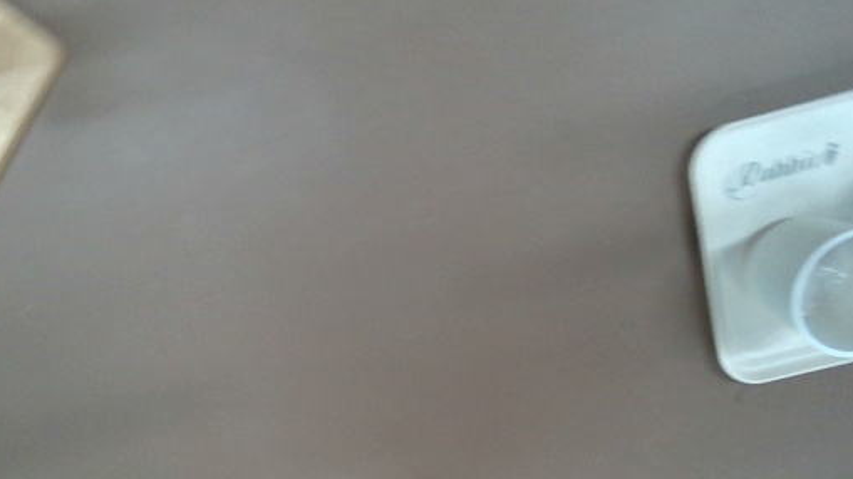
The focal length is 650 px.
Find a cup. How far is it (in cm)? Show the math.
Pixel: (850, 287)
Opposite edges: (829, 354), (847, 223)
Apparent size = sqrt((847 - 829)^2 + (354 - 223)^2) = 132 px
Actual size: about 9.7 cm
Depth = focal length * actual size / apparent size = 650 * 9.7 / 132 = 47.8 cm
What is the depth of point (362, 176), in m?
0.52
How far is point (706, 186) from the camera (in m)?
0.52
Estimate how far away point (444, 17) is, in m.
0.49
